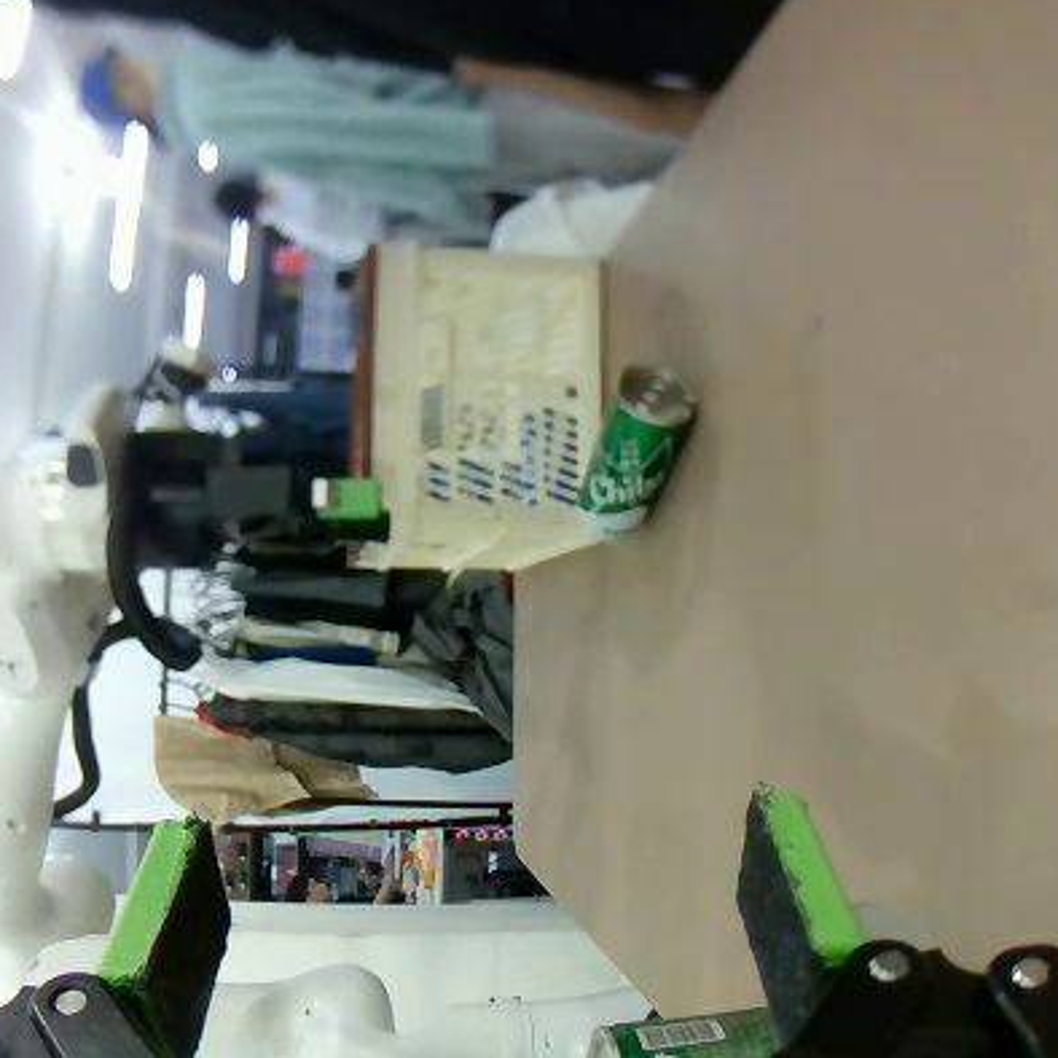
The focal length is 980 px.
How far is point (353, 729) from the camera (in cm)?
205.2
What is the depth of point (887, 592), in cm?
38.9
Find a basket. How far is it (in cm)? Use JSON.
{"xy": [484, 339], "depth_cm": 81.0}
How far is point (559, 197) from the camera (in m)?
1.945
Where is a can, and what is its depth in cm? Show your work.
Pixel: (651, 420)
Edge pixels: (600, 442), (671, 467)
Size in pixels = sqrt((671 - 600)^2 + (467 - 442)^2) = 75 px
Actual size: about 5.1 cm
Depth = focal length * actual size / size in pixels = 980 * 5.1 / 75 = 66.6 cm
